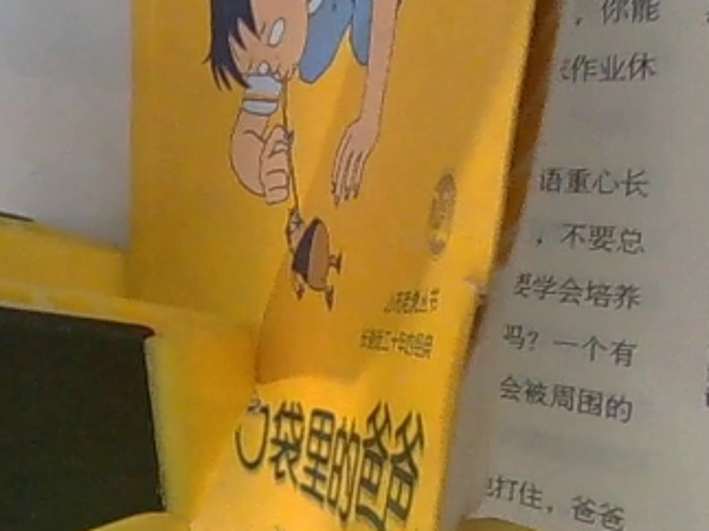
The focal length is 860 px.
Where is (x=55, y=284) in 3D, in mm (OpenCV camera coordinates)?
(-70, 4, 198)

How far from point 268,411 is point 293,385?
0.033 feet

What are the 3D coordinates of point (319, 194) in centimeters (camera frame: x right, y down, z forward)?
(-0.6, -1.2, 15.0)

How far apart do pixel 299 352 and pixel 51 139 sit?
119 millimetres

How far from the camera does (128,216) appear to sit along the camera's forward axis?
0.702 feet

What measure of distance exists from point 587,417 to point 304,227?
6.0cm

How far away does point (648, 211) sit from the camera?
0.471 ft

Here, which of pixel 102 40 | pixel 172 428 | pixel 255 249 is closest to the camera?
pixel 172 428

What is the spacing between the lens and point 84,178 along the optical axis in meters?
0.222

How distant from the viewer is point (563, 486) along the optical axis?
0.510ft

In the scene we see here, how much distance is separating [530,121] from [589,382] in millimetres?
46

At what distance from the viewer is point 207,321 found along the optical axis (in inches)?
5.98

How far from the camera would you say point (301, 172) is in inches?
6.21

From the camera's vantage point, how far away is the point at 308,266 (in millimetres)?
150

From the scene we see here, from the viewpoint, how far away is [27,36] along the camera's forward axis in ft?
0.763

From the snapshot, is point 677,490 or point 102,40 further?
point 102,40

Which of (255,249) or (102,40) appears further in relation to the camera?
(102,40)

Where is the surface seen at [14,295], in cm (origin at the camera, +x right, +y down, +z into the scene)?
(-5.2, 0.5, 13.0)

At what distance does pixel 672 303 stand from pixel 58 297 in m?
0.100

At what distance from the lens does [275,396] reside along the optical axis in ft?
0.510

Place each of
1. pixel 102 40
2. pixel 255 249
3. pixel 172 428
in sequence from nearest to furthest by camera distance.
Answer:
1. pixel 172 428
2. pixel 255 249
3. pixel 102 40

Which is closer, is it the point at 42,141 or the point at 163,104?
the point at 163,104
